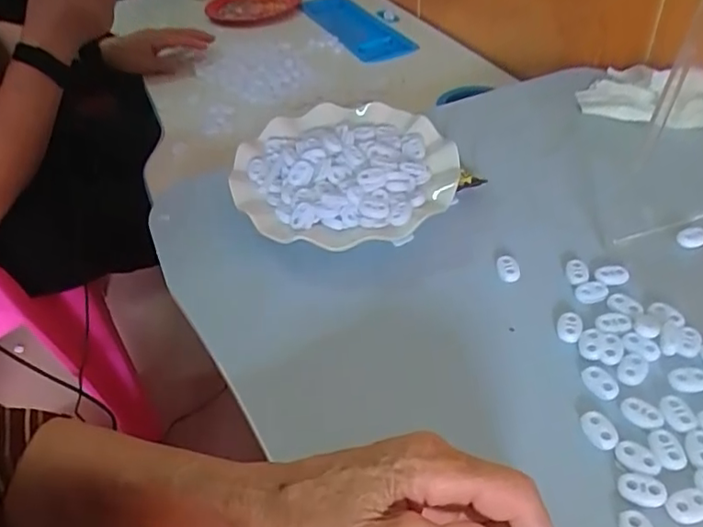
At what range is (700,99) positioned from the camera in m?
0.485

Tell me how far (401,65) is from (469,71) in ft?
0.314

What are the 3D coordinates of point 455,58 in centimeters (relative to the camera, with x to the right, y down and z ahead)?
(13.4, -26.5, 75.3)

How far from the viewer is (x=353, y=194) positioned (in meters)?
0.433

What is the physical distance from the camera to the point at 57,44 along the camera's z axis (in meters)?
0.953

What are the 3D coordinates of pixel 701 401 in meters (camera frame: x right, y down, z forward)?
(0.195, 0.077, 0.327)

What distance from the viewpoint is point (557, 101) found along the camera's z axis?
54.6 centimetres

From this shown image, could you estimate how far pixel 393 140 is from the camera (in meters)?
0.490

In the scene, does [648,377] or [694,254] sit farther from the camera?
[694,254]

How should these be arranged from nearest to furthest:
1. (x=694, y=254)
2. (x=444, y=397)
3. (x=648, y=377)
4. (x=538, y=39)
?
(x=648, y=377) → (x=694, y=254) → (x=444, y=397) → (x=538, y=39)

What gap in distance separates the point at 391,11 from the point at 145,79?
1.224ft

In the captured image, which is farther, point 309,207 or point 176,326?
point 176,326

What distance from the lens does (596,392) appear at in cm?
33.5

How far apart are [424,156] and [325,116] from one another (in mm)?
100

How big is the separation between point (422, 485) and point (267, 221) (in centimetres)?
25.1

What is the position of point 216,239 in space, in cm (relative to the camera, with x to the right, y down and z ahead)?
(-10.7, -1.9, 46.0)

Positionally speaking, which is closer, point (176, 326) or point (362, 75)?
point (362, 75)

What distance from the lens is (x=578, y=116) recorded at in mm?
535

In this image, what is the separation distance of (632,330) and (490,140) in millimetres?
226

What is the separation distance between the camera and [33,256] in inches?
32.94

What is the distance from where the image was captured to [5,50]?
955mm

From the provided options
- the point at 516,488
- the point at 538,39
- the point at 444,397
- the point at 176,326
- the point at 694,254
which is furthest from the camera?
the point at 176,326

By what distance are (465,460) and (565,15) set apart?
0.844 metres
